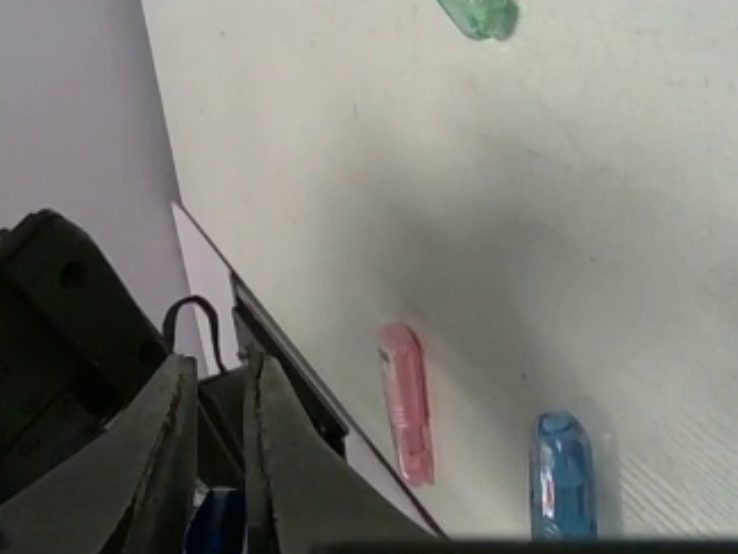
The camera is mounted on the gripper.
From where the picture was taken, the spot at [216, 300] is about 31.8 inches away.
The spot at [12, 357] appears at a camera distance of 8.9 inches.
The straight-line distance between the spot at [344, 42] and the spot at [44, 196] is 21.2 inches.
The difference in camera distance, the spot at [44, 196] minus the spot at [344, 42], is 17.5 inches.
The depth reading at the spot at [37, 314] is 9.0 inches.
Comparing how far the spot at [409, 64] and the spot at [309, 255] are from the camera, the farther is the spot at [309, 255].
